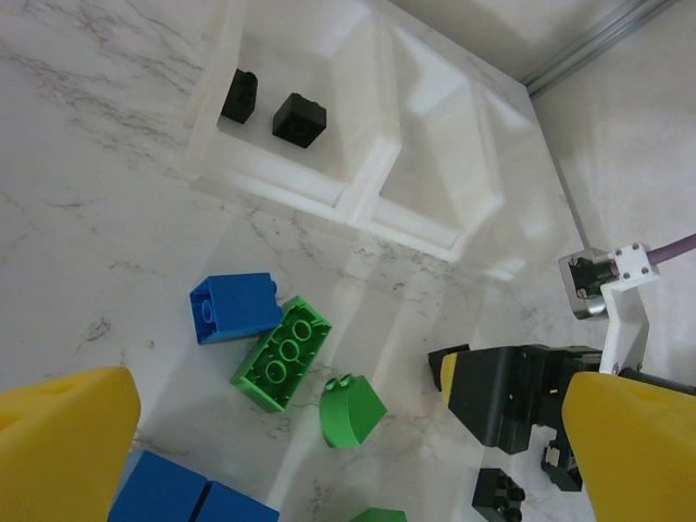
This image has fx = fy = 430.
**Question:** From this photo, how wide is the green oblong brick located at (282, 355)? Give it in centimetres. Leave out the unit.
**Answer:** 3.6

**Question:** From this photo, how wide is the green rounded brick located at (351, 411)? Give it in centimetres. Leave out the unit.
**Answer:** 4.1

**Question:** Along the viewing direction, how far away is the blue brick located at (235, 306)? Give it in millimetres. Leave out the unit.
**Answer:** 232

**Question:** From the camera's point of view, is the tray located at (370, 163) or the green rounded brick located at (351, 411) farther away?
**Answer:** tray

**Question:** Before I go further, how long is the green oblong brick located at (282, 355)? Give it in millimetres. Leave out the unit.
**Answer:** 66

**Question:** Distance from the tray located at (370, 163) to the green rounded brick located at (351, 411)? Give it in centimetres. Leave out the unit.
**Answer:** 16.3

